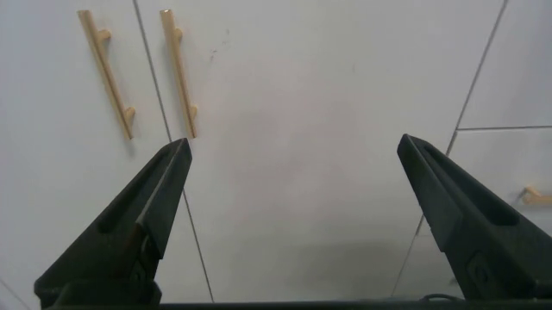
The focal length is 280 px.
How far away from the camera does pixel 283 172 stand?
1.334ft

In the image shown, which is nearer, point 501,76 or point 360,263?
point 501,76

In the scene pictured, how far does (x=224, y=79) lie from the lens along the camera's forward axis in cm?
32.2

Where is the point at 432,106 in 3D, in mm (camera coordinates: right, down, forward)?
(200, -68, 354)

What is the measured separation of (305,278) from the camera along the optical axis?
1.884 ft

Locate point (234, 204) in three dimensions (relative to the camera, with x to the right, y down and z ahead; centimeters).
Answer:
(-6.2, 6.9, 44.0)

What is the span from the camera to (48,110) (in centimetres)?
33.2

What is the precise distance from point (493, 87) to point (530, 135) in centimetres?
12.3

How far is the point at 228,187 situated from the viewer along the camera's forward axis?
418mm

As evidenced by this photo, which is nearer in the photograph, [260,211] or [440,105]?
[440,105]

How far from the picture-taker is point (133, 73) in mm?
313

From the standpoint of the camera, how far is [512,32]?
30.9 centimetres

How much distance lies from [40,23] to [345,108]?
0.34 m

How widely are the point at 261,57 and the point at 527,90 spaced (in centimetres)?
33.9

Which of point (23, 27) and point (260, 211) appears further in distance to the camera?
point (260, 211)

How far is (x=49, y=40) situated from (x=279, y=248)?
432 mm

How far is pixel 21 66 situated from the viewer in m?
0.30

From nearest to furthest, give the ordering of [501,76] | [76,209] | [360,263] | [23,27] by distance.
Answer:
[23,27] → [501,76] → [76,209] → [360,263]

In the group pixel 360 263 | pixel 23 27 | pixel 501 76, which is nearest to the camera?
pixel 23 27

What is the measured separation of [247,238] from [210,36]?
331mm

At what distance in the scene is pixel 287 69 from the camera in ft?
1.04

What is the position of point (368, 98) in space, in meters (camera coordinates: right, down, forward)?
(0.115, -0.075, 0.344)

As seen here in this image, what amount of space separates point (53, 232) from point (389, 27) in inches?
22.20
